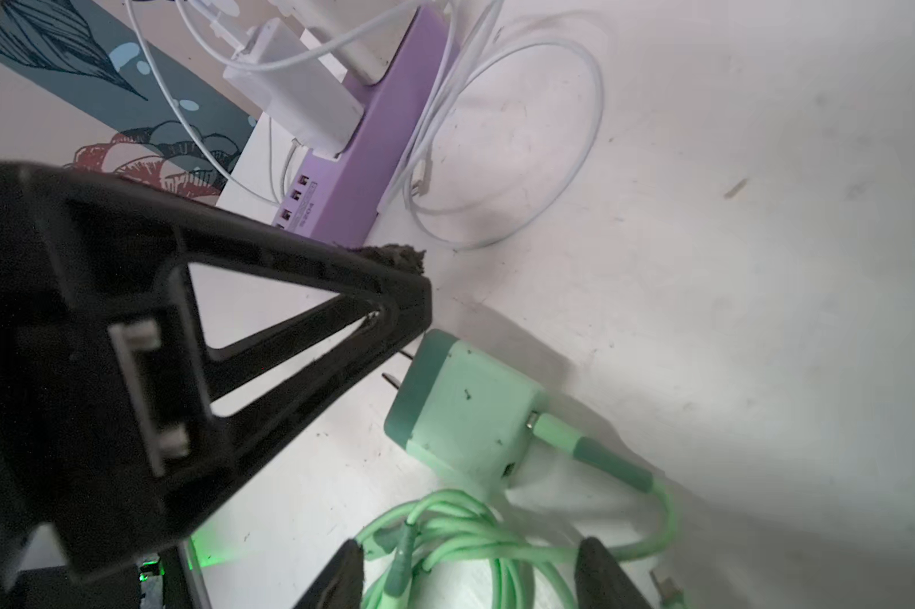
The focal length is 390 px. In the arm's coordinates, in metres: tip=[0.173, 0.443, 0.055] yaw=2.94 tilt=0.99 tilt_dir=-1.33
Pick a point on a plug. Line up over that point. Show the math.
Plug: pixel (466, 401)
Spot straight below the gripper: (523, 546)
Error right in the picture ~ -0.008 m
Error up in the picture ~ 0.040 m
Picture right, in the arm's axes = (cos(yaw), sin(yaw)) = (cos(2.94), sin(2.94)) = (-0.980, 0.200)
Picture up, in the arm's axes = (-sin(yaw), cos(yaw)) = (-0.200, -0.980)
Move = error right * picture right + error up * picture up = -0.008 * (-0.980, 0.200) + 0.040 * (-0.200, -0.980) = (0.000, -0.041) m
Target = tip + move = (0.173, 0.443) + (0.000, -0.041) = (0.173, 0.402) m
Distance to move = sqrt(0.000**2 + (-0.041)**2) = 0.041 m
Already lined up (within 0.02 m)? 0.041 >= 0.02, so no
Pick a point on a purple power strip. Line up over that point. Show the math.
Purple power strip: pixel (329, 206)
Spot straight below the gripper: (523, 546)
Error right in the picture ~ -0.097 m
Error up in the picture ~ 0.153 m
Picture right, in the arm's axes = (cos(yaw), sin(yaw)) = (cos(2.94), sin(2.94)) = (-0.980, 0.200)
Picture up, in the arm's axes = (-sin(yaw), cos(yaw)) = (-0.200, -0.980)
Move = error right * picture right + error up * picture up = -0.097 * (-0.980, 0.200) + 0.153 * (-0.200, -0.980) = (0.064, -0.169) m
Target = tip + move = (0.173, 0.443) + (0.064, -0.169) = (0.237, 0.274) m
Distance to move = sqrt(0.064**2 + (-0.169)**2) = 0.181 m
Already lined up (within 0.02 m)? 0.181 >= 0.02, so no
